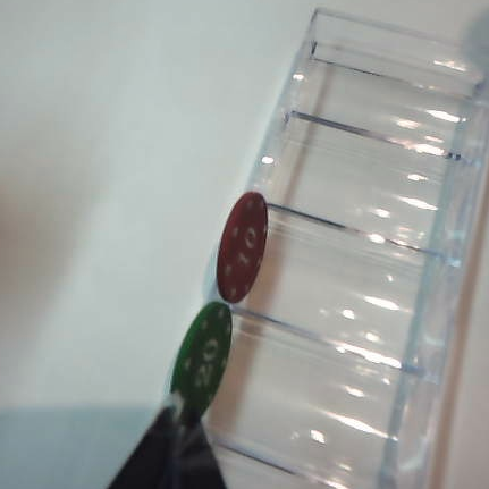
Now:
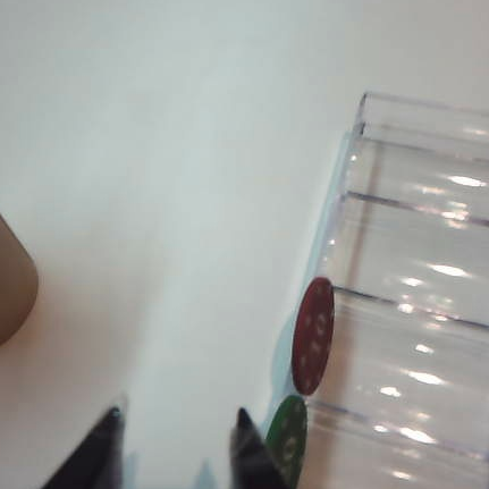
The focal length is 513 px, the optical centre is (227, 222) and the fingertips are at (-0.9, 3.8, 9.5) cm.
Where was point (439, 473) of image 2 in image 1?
[353, 378]
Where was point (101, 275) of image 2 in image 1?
[37, 185]
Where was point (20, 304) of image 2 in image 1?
out of view
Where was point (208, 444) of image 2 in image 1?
[136, 346]
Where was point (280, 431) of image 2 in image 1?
[199, 331]
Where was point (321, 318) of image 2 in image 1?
[251, 231]
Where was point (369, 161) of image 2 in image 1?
[317, 82]
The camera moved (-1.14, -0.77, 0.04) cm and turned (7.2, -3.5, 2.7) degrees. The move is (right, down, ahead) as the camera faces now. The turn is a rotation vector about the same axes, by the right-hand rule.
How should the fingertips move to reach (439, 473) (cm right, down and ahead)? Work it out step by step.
In image 1: (353, 378)
Lens distortion: small
With the camera's turn undone = (353, 378) rotated by (-7.2, 3.5, -2.7) degrees = (403, 448)
Parallax in x = 403 - 439 = -36 px
Pixels from centre = 403 - 227 = 176 px
Depth = (focal length * move right - pixels from centre * move ahead) / parallax = (513 * (-1.14) - 176 * 0.04) / (-36) = (-584.82 - 7.04) / (-36) = -591.86 / (-36) = 16.4 cm
Right of the camera = (x - centre x) * depth / focal length = (439 - 227) * 16.4 / 513 = 6.8 cm
Down from the camera = (y - centre y) * depth / focal length = (473 - 222) * 16.4 / 513 = 8.0 cm
Offset = (right, down, depth) - fingertips = (6.8, 8.0, 16.4) - (-0.9, 3.8, 9.5) = (7.7, 4.2, 6.9) cm
If I closed now, would that point be between the fingertips? no
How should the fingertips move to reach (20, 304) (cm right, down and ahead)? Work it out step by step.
In image 1: out of view, so can't triangulate
Depth by eye: about 19.9 cm
Right of the camera = (x - centre x) * depth / focal length = (20 - 227) * 19.9 / 513 = -8.0 cm
Down from the camera = (y - centre y) * depth / focal length = (304 - 222) * 19.9 / 513 = 3.2 cm
Offset = (right, down, depth) - fingertips = (-8.0, 3.2, 19.9) - (-0.9, 3.8, 9.5) = (-7.1, -0.6, 10.4) cm
If I closed now, would that point be between the fingertips? no
